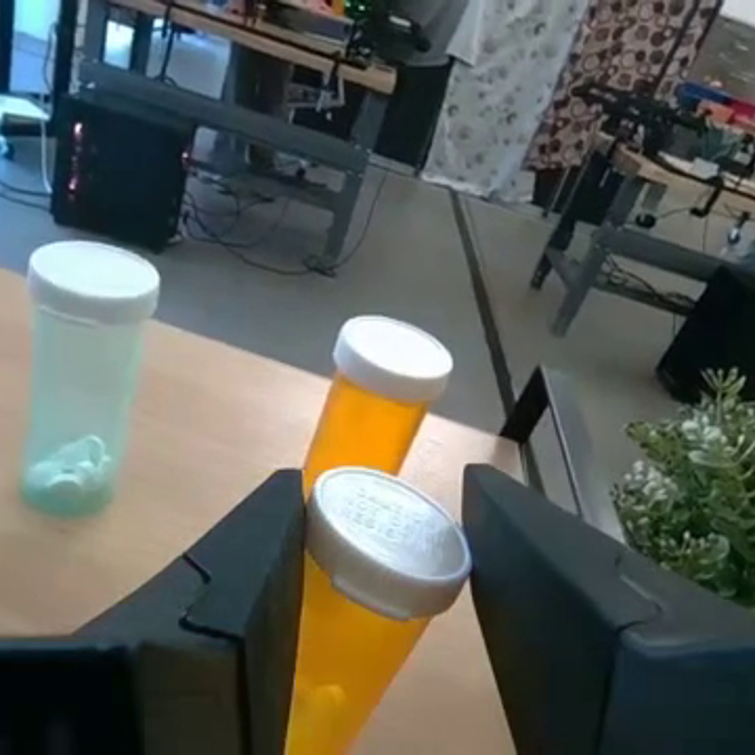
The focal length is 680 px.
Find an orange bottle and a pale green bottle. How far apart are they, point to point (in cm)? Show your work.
Orange bottle: at (365, 410), depth ≈ 15.2 cm
Pale green bottle: at (82, 378), depth ≈ 14.5 cm
Gap across the image ≈ 6.1 cm
Depth gap = 15.2 − 14.5 = 0.7 cm
Total distance = √(gap across the image² + depth gap²) = √(6.1² + 0.7²) = 6.1 cm
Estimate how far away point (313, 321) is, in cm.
256.2
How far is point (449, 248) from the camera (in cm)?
380.8
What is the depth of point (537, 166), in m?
4.523
